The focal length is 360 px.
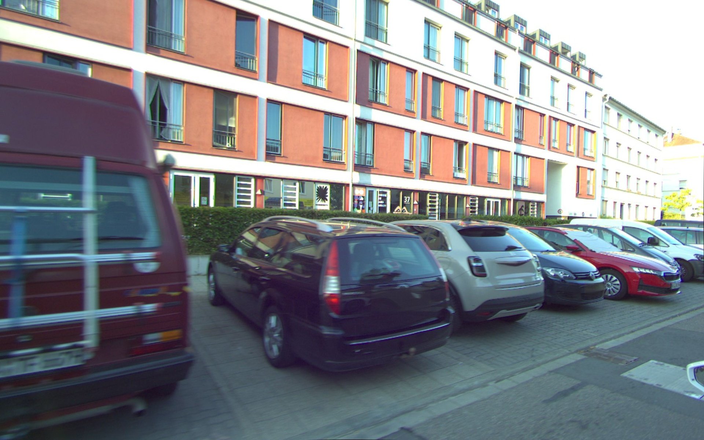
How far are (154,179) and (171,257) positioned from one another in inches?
22.1

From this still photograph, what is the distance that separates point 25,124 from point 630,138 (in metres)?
52.8

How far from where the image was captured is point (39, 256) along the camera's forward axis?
209 centimetres

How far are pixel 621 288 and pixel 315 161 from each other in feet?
44.9

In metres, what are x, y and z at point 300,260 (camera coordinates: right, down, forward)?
(-0.57, 0.38, 3.77)

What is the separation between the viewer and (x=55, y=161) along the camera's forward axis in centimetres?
232

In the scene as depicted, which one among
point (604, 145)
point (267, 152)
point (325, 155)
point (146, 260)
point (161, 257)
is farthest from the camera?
point (604, 145)

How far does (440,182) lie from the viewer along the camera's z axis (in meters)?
23.4

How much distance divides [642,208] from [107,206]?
189ft

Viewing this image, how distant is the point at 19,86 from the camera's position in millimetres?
2367

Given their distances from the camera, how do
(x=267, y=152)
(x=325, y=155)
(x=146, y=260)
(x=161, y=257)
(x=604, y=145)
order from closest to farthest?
1. (x=146, y=260)
2. (x=161, y=257)
3. (x=267, y=152)
4. (x=325, y=155)
5. (x=604, y=145)

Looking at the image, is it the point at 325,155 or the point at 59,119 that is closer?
the point at 59,119

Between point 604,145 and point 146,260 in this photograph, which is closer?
point 146,260

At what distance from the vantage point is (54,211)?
2.15m

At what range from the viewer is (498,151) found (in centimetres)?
2669

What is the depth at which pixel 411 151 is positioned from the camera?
72.3 ft

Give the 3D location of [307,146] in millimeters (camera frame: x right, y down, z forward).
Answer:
(-2358, -3664, 17976)

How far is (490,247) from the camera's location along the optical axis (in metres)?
4.88

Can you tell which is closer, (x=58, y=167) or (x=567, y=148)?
(x=58, y=167)

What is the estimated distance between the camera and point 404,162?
22.1m

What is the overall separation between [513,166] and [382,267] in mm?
27620

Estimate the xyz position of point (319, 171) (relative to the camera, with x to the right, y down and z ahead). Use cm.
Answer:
(-177, -252, 1840)

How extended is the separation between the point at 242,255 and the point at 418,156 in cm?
1862
